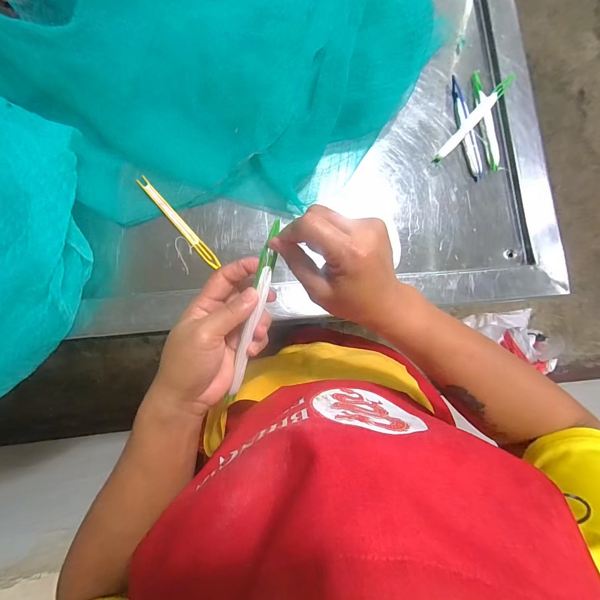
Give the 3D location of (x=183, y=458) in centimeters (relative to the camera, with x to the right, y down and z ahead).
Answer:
(-10.1, 13.7, 27.4)

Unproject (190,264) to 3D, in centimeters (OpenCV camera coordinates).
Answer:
(-15.7, -5.1, 45.2)

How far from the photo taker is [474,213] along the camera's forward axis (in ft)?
1.669

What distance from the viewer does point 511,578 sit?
0.469 feet

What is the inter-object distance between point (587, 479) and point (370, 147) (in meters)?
0.471

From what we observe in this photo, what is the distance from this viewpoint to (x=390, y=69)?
0.457 m

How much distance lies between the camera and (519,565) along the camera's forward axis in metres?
0.150

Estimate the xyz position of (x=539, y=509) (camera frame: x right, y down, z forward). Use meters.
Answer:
(0.132, 0.115, 0.174)

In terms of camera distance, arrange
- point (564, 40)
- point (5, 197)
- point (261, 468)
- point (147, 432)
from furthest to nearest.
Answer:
point (564, 40) → point (5, 197) → point (147, 432) → point (261, 468)

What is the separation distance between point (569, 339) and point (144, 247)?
169.6 cm

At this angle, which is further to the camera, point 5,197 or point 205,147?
point 205,147

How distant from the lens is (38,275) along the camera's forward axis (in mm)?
368

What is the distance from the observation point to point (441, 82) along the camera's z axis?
531mm

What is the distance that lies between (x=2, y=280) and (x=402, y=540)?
0.448 metres

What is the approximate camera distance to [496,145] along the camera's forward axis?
1.693 feet

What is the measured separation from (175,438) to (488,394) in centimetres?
26.8

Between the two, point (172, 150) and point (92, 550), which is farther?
point (172, 150)

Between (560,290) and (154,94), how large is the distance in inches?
26.25

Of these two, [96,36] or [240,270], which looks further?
[96,36]

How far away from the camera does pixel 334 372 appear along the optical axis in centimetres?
39.6

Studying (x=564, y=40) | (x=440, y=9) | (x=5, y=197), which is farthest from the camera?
(x=564, y=40)

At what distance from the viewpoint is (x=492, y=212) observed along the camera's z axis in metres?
0.514

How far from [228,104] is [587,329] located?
170.7 centimetres
